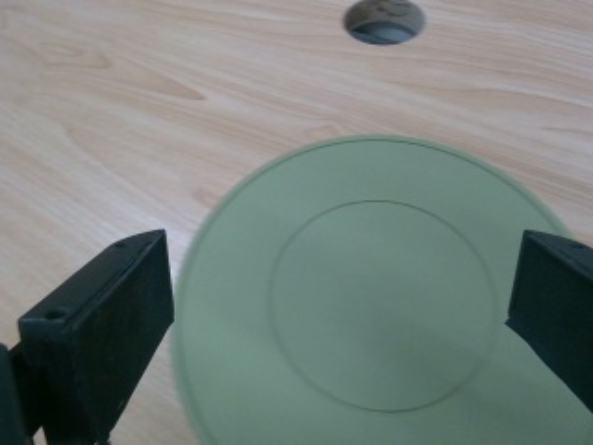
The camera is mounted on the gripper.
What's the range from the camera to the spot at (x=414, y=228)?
0.164 m.
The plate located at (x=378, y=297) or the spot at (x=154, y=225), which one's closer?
The plate located at (x=378, y=297).
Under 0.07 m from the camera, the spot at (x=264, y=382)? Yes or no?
No.
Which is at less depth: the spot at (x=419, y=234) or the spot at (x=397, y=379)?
The spot at (x=397, y=379).
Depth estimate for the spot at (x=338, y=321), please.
0.147 m.
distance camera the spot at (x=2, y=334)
0.163 m.
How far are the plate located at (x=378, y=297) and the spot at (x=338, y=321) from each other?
0.018 m.
